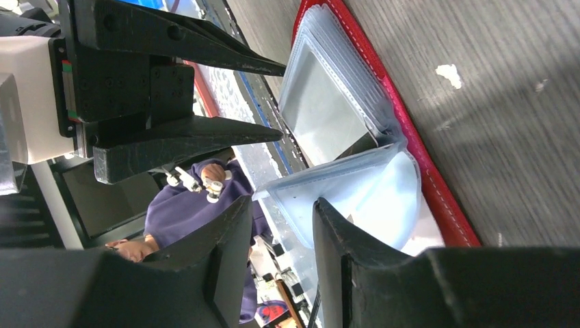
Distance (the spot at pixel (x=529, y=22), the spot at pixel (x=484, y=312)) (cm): 7.5
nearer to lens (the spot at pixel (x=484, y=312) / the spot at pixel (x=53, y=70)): spot at pixel (x=484, y=312)
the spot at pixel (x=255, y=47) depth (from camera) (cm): 27.2
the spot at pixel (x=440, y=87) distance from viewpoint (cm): 10.3
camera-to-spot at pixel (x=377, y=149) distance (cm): 13.1
